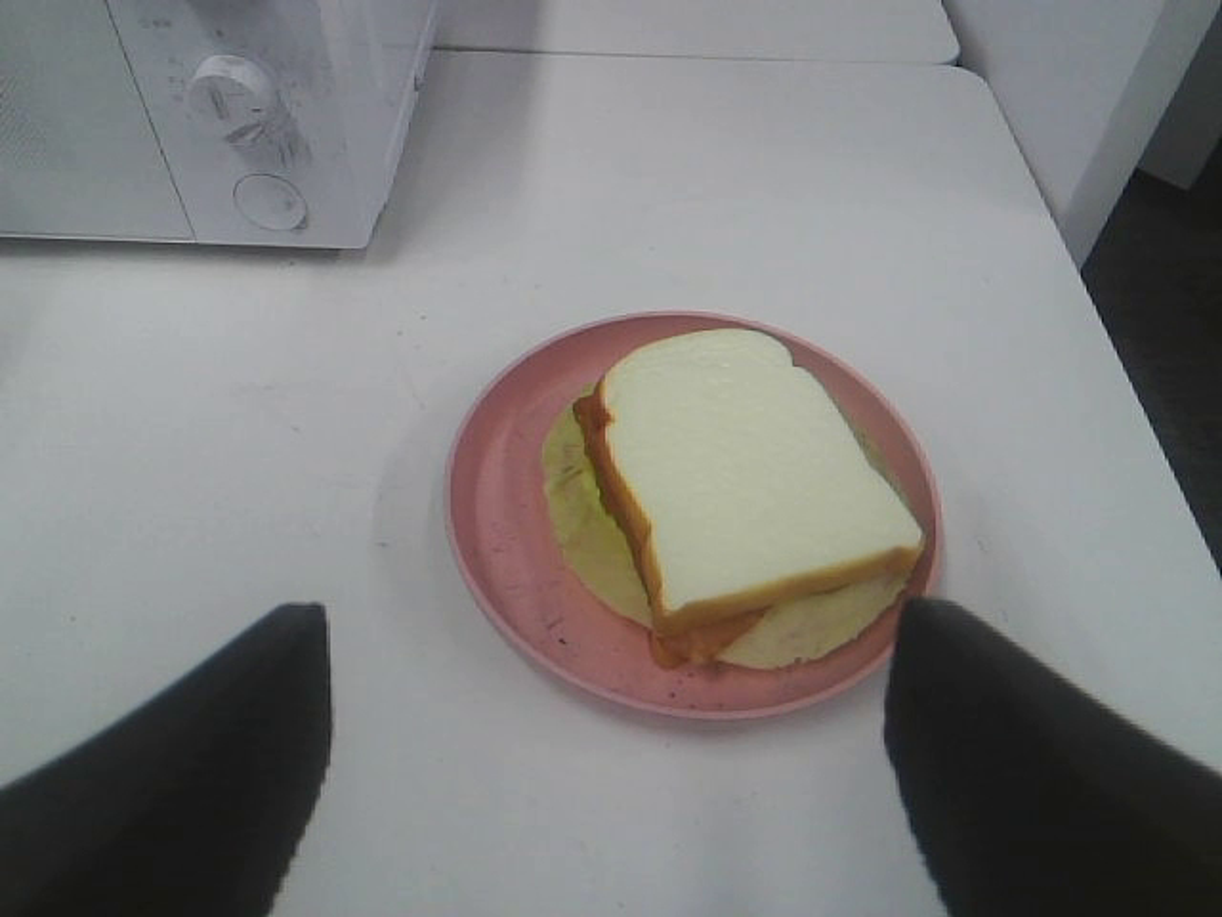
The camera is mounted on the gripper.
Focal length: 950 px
### Which is the smaller physical object here, the round pink plate near x=527, y=593 or the round button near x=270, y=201?
round button

### If the round pink plate near x=527, y=593 marks the destination, how far should the round button near x=270, y=201 travel left/right, up/down and forward/back as the camera sees it? (in cm)
14.0 right, then 18.4 down, then 9.8 back

